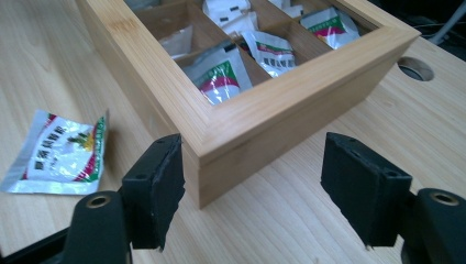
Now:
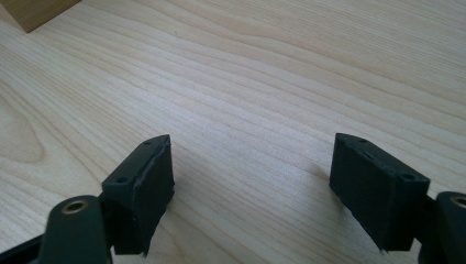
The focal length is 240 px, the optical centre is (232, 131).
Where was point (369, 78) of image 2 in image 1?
out of view
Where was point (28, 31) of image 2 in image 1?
[200, 208]
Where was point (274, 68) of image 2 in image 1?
out of view
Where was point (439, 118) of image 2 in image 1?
out of view
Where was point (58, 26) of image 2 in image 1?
[222, 210]
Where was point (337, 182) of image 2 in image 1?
on the gripper
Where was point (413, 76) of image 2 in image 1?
out of view
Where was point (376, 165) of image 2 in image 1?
on the gripper
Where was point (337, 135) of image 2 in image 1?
on the gripper
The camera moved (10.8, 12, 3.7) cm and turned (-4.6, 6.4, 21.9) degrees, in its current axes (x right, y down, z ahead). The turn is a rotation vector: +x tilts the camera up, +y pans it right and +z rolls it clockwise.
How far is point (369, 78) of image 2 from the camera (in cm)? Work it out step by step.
In image 1: out of view, so can't triangulate
Depth by eye ~ 13.7 cm
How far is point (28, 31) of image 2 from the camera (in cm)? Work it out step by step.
In image 1: (200, 208)
Lens distortion: small
Corrected for the turn = (200, 208) rotated by (4.6, -6.4, -21.9) degrees = (201, 200)
Disparity in x = 201 - 28 = 173 px
Pixels from centre = 201 - 232 = -31 px
Depth = (focal length * move right - pixels from centre * move ahead) / disparity = (240 * 10.8 - (-31) * 3.7) / 173 = (2592 - (-114.7)) / 173 = 2706.7 / 173 = 15.6 cm
